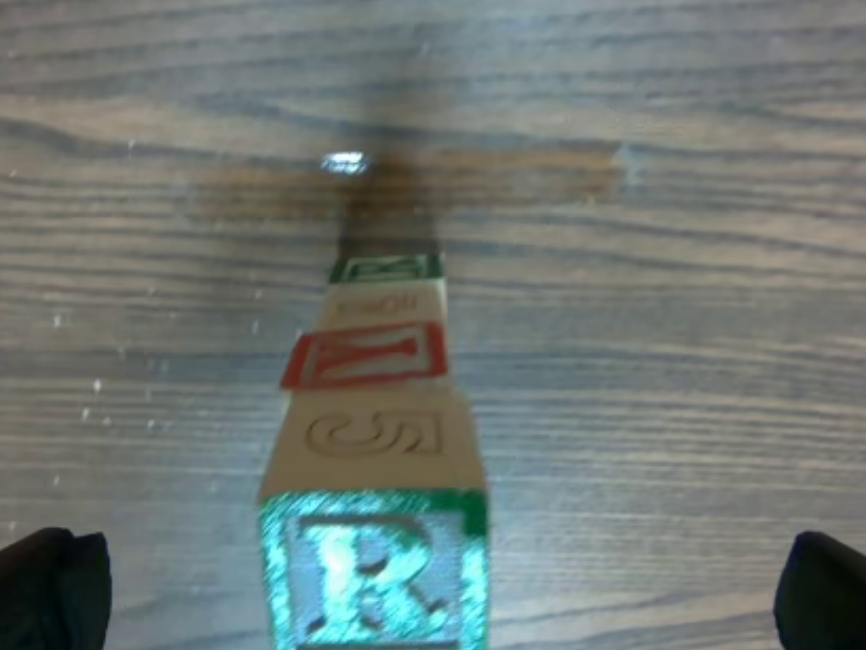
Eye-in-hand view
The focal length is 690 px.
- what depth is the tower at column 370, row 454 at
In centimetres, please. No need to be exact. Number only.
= 10
